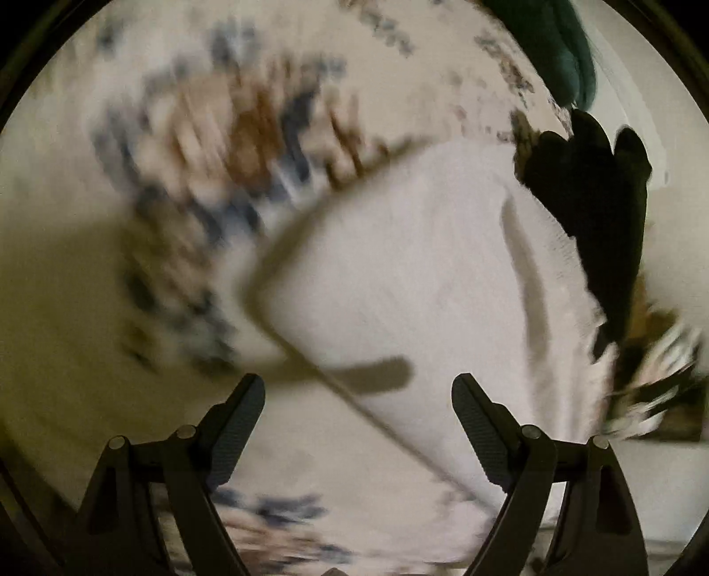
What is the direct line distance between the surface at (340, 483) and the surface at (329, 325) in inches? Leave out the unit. 4.0
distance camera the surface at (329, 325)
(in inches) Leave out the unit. 5.2
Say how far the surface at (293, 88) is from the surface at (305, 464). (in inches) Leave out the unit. 8.9
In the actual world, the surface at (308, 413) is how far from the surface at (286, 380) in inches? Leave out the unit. 0.9
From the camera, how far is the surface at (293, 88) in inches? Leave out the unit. 5.2
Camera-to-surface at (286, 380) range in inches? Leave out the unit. 5.0
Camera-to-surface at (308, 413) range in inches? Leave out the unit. 5.2
